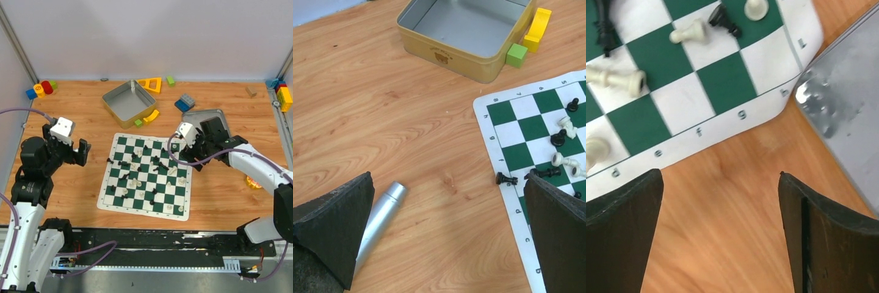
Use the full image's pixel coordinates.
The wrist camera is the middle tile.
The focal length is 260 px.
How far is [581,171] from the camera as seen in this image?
346 millimetres

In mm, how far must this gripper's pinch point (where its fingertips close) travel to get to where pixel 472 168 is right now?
229

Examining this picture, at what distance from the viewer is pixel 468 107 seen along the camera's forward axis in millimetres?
414

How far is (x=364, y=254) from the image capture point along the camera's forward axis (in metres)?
0.33

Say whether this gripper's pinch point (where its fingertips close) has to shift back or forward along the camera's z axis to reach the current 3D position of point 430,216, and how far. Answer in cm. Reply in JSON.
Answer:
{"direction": "forward", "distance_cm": 20.7}

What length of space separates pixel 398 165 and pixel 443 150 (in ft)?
0.23

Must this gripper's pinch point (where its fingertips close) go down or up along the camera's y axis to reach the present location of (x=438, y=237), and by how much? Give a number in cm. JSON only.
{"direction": "down", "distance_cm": 10.0}

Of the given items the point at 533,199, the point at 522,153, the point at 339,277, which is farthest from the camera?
the point at 522,153

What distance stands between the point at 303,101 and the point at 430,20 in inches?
10.63

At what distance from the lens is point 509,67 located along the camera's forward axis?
433 mm

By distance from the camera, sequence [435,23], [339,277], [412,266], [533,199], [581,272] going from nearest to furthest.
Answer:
[581,272] < [339,277] < [533,199] < [412,266] < [435,23]

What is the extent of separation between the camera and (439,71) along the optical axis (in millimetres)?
448

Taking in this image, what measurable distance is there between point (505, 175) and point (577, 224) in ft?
0.92

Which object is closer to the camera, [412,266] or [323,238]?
[323,238]

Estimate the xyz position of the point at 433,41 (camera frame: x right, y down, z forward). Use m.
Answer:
(-0.008, -0.160, 0.401)

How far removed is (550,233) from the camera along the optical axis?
11.0 cm

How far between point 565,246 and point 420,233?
275 millimetres

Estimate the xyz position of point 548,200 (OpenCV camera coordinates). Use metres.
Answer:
(0.047, 0.023, 0.112)

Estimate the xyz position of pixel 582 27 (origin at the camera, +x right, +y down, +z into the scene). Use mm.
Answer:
(249, -206, 446)

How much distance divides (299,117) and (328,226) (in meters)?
0.41

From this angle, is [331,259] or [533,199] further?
[533,199]

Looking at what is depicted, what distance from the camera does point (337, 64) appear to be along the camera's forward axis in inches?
19.02

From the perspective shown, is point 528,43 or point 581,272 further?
point 528,43

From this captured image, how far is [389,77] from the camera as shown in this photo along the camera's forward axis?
457 millimetres

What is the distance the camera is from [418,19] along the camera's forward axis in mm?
483

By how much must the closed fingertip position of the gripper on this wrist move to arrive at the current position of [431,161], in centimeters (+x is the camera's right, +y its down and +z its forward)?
(-1.6, 0.3, 23.7)

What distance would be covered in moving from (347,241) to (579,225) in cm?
9.1
